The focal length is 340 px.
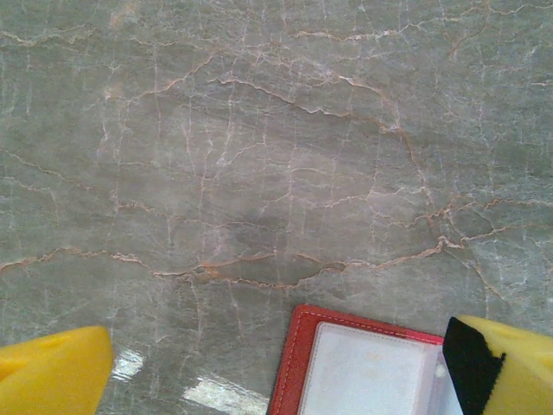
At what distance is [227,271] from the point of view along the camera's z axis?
0.174 metres

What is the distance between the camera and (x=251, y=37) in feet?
0.601

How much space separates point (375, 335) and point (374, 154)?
0.310 ft

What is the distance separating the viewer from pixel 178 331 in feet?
0.561

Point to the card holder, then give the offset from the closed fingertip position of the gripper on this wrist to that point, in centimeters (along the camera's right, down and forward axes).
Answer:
(354, 372), offset (4.1, 4.9, 7.9)

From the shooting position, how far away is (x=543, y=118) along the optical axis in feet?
0.614

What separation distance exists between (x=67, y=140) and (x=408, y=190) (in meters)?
0.181

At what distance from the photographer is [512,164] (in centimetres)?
18.5

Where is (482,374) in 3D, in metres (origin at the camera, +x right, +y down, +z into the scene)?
(0.048, 0.038, 0.077)

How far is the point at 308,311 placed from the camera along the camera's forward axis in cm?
17.4

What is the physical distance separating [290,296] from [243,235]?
0.130 feet

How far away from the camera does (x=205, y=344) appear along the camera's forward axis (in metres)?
0.171

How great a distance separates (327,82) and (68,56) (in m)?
0.138

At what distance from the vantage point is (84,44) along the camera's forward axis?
0.587 feet

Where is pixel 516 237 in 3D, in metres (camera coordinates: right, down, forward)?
(0.132, 0.016, 0.182)
